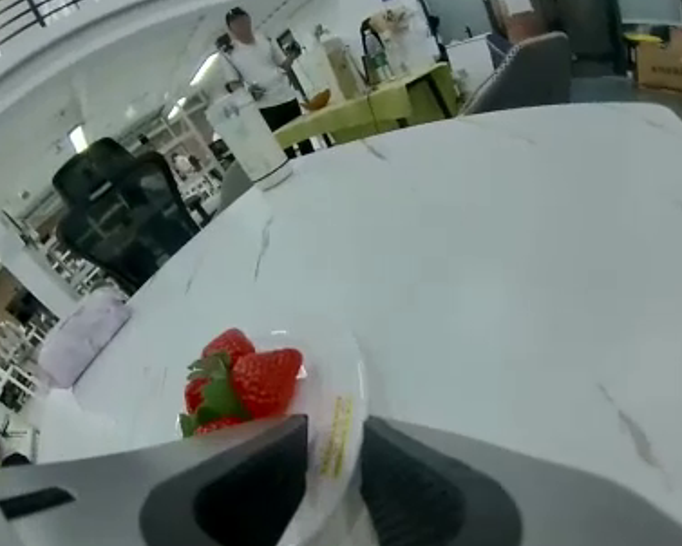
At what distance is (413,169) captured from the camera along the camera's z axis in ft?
0.965

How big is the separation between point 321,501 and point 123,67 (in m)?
4.499

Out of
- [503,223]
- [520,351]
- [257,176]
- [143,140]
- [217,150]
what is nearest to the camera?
[520,351]

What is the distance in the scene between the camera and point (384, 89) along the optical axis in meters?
1.194

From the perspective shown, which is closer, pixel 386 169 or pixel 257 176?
pixel 386 169

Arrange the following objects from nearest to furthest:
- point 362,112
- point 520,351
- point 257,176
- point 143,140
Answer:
point 520,351 → point 257,176 → point 362,112 → point 143,140

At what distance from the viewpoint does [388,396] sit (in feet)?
0.375

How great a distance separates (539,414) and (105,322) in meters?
0.485

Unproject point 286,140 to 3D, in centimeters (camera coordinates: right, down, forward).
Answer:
(-35.8, -89.2, 171.1)

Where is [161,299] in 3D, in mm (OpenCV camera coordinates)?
(-257, 36, 347)

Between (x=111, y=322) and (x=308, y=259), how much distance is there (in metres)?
0.336

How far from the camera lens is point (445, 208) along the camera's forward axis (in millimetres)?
207

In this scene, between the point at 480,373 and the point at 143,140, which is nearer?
the point at 480,373

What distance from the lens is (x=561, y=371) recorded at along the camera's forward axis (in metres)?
0.087

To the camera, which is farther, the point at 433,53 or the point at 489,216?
the point at 433,53

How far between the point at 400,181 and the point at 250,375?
24.2cm

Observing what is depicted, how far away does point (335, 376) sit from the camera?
0.443ft

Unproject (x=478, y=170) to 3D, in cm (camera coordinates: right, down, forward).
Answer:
(12.7, -9.5, 23.1)

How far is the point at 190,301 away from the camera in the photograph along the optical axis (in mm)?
291

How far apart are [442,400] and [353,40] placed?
219.99 inches

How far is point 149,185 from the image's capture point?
935mm

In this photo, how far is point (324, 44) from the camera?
1248mm

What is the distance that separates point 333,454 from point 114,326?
40.6 centimetres
